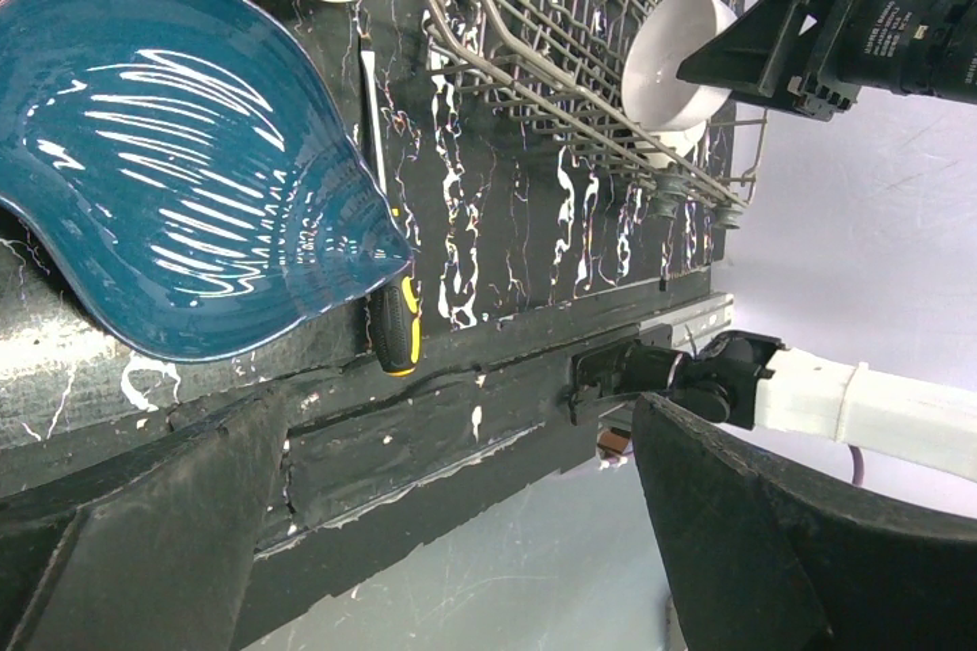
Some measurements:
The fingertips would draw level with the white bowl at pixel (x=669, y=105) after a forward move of 34.6cm.
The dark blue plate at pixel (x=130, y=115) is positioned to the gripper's left.
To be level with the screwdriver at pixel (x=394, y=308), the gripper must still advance 15.4cm.
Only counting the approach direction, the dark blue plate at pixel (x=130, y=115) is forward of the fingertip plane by 14.4cm.
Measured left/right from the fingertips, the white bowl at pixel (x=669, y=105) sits 16.2cm to the right.
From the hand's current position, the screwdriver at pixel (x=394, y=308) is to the left.
